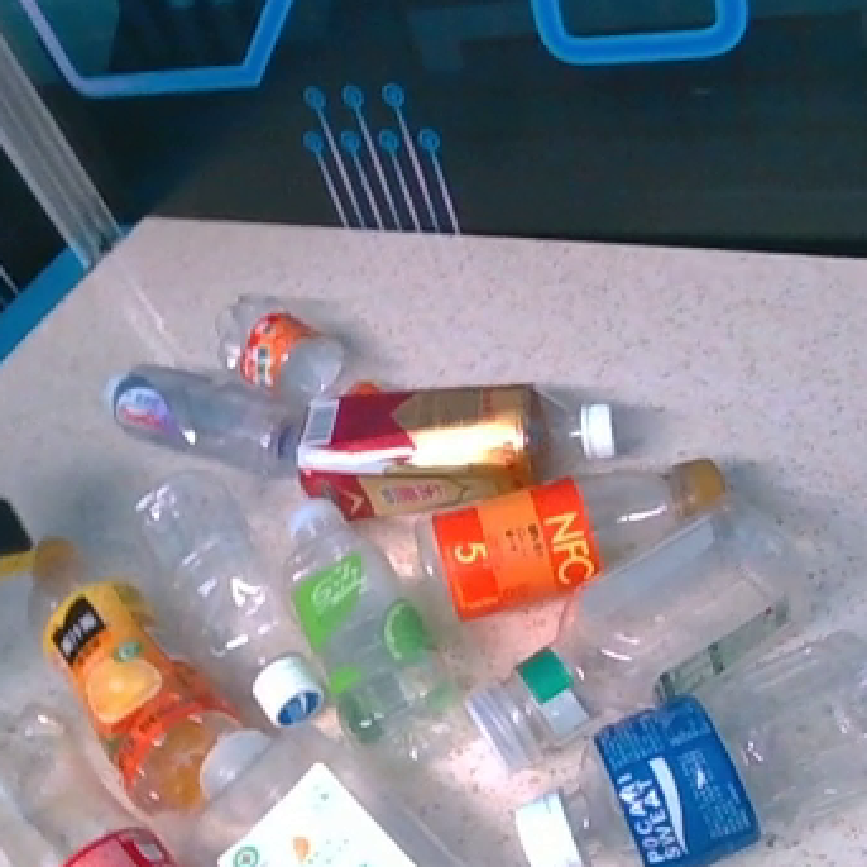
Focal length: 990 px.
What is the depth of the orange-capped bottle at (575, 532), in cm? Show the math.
Physical size ≈ 15.3 cm
Edges: (426, 573), (724, 493)
Size in pixels = √((724 - 426)² + (573 - 493)²) = 309 px
Distance from the camera = focal length × physical size / size in pixels = 990 × 15.3 / 309 = 49.0 cm
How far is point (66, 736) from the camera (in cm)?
53.2
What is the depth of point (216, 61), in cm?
79.6
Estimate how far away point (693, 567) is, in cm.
44.3
